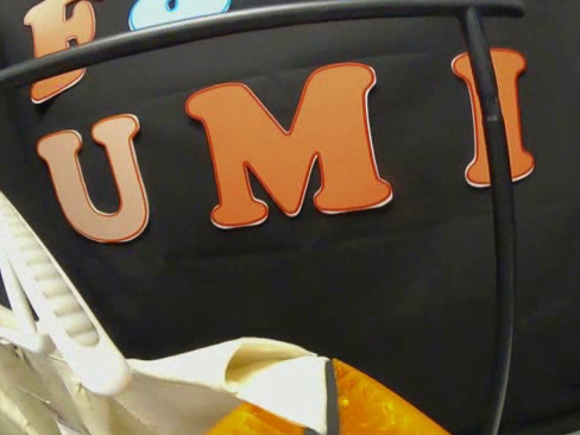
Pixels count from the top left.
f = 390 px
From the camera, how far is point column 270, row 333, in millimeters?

Seen from the camera, point column 270, row 333 lies at a depth of 881 millimeters.

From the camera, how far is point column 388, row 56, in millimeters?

Seen from the camera, point column 388, row 56 lies at a depth of 676 millimeters.

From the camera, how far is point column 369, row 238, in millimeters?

Seen from the camera, point column 369, row 238 lies at a depth of 785 millimeters.

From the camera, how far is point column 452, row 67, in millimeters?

Seen from the camera, point column 452, row 67 lies at a depth of 667 millimeters.

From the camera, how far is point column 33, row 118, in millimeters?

Seen from the camera, point column 33, row 118 lies at a depth of 786 millimeters.

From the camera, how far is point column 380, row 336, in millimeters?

Seen from the camera, point column 380, row 336 lies at a depth of 855 millimeters.

